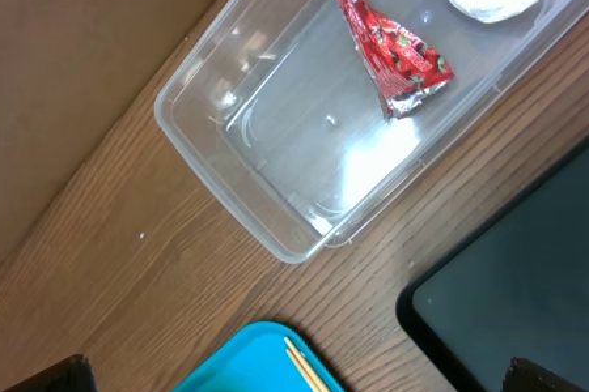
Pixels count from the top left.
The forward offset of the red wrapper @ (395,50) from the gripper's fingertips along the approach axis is 33.1 centimetres.
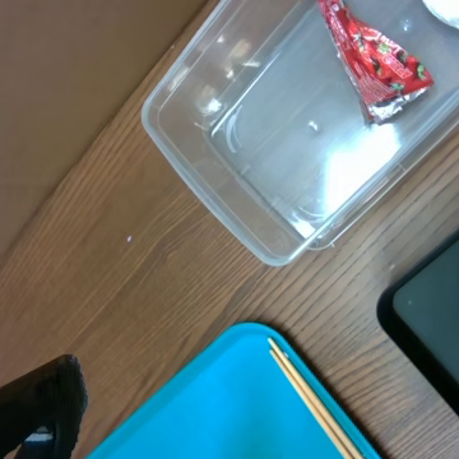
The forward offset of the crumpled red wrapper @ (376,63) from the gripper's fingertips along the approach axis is 33.2 centimetres.
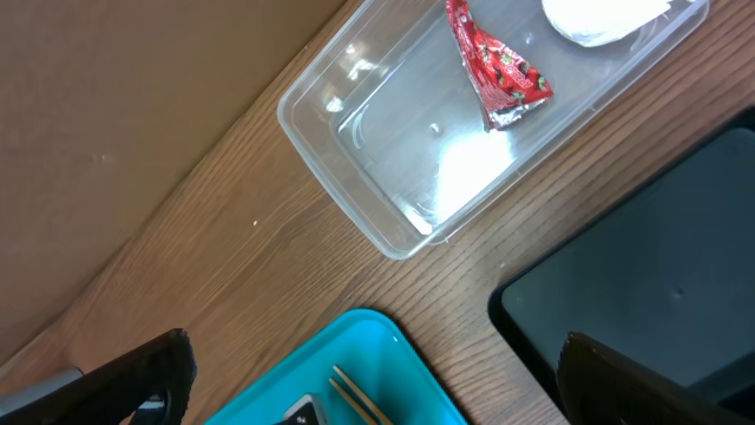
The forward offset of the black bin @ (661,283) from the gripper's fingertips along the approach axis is 21.0 centimetres.
